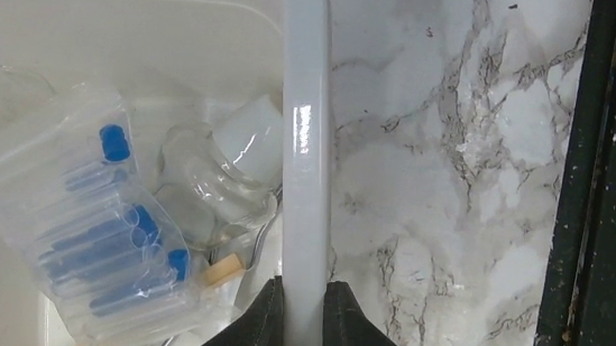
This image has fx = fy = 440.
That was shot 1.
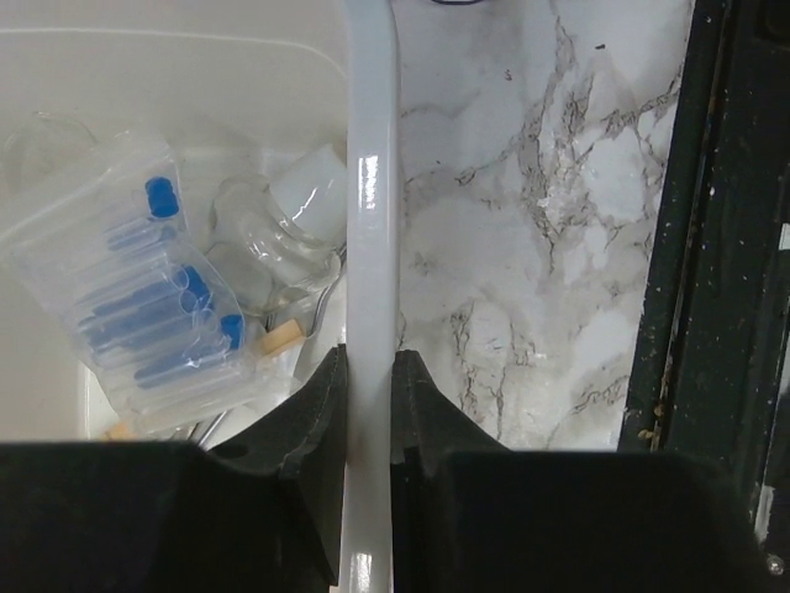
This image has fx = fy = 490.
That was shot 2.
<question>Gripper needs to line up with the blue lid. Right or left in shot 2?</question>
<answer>Left.</answer>
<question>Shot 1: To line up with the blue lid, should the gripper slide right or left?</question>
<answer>Left.</answer>
